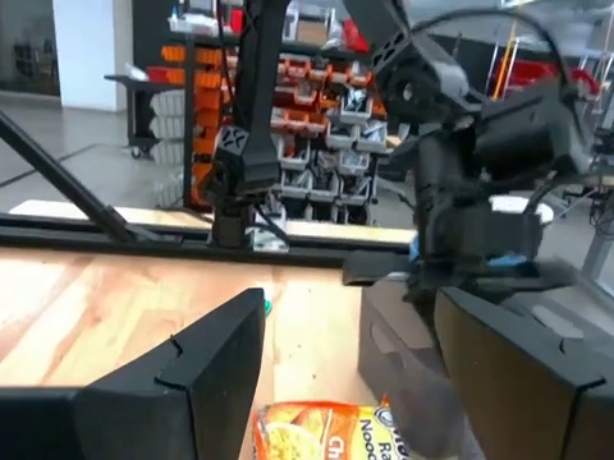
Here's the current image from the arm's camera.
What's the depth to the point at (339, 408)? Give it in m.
0.292 meters.
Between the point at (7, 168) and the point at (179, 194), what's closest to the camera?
The point at (179, 194).
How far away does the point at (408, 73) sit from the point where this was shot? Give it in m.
0.343 meters.
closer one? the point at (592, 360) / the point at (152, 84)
The point at (592, 360).
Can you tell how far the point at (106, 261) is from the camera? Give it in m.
0.539 meters.
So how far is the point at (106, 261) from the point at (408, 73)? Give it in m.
0.434 meters.
